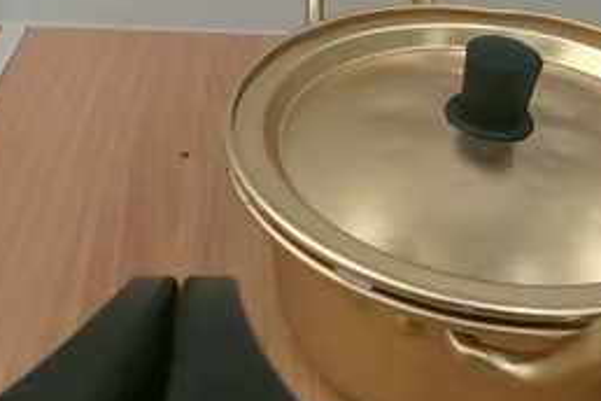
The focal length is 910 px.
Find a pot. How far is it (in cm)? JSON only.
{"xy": [508, 203], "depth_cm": 25.4}
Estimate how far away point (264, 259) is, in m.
0.34
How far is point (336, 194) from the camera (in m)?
0.26
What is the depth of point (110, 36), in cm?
49.4
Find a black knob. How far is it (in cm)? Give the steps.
Position in the image: (504, 68)
Endpoints: (482, 138), (514, 41)
Size in the image = √((514 − 482)² + (138 − 41)²) = 102 px
Physical size ≈ 3.1 cm
Distance from the camera = focal length × physical size ÷ size in the image = 910 × 3.1 ÷ 102 = 27.7 cm
